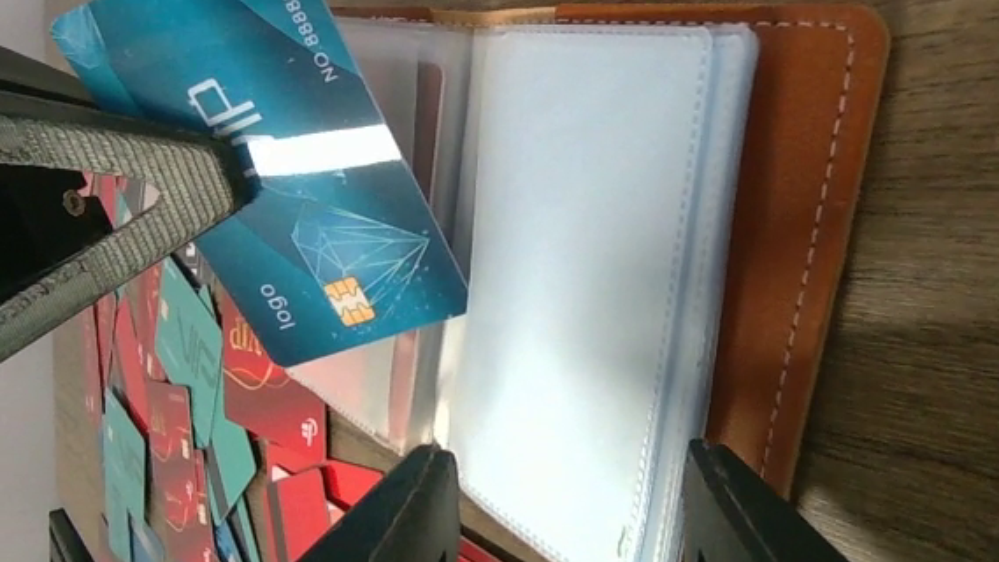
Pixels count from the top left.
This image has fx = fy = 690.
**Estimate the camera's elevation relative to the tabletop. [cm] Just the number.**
9.4

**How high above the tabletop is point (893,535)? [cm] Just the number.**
0.0

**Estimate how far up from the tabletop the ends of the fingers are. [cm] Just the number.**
2.7

